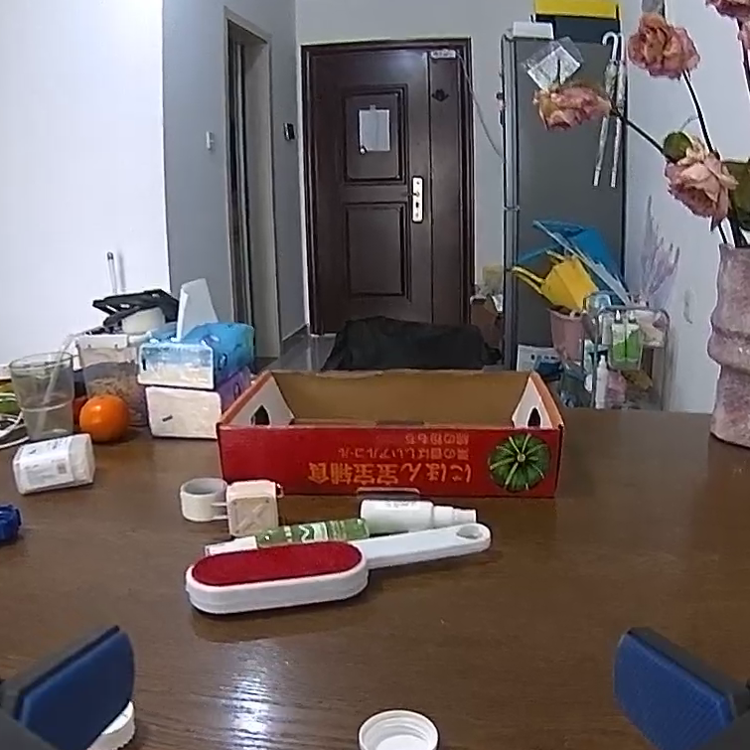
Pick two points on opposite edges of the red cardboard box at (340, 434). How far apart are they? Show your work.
Physical size ≈ 32.4 cm
Endpoints: (218, 434), (562, 434)
Size in the image = 562 − 218 = 344 px
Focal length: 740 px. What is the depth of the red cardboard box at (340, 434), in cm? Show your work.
Depth = focal length × physical size ÷ size in the image = 740 × 32.4 ÷ 344 = 69.7 cm
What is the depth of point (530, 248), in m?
3.236
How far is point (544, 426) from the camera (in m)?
0.735
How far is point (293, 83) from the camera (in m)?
4.621
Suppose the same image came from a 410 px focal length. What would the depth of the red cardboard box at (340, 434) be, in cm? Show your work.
Depth = focal length × physical size ÷ size in the image = 410 × 32.4 ÷ 344 = 38.6 cm
